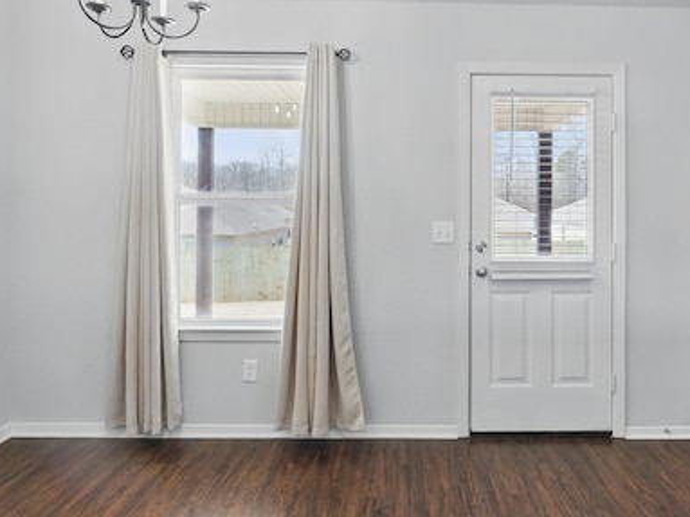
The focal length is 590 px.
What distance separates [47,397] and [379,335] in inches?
74.7

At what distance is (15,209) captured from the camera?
354 cm

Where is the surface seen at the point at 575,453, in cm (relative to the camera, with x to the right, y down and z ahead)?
(123, 103, 309)

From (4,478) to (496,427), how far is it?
2477 millimetres

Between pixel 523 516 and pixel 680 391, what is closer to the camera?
pixel 523 516

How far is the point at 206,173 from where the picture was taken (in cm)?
351

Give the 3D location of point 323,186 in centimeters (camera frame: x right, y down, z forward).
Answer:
(-11, -40, 319)

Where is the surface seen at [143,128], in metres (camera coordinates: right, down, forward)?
(-1.08, -0.72, 3.31)

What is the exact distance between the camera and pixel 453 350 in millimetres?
3331

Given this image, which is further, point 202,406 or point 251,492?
point 202,406

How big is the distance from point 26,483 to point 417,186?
2387 mm

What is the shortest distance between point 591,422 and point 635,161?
1512 mm

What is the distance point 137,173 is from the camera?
3305 mm

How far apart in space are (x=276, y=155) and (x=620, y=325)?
7.24 ft

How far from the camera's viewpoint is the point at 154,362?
3.38 meters

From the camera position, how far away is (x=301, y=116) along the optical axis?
3.24 meters

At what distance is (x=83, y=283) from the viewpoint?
11.6 ft

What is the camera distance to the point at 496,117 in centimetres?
323

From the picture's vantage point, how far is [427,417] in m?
3.37

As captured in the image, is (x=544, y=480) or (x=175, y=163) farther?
(x=175, y=163)

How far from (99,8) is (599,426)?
3.15m
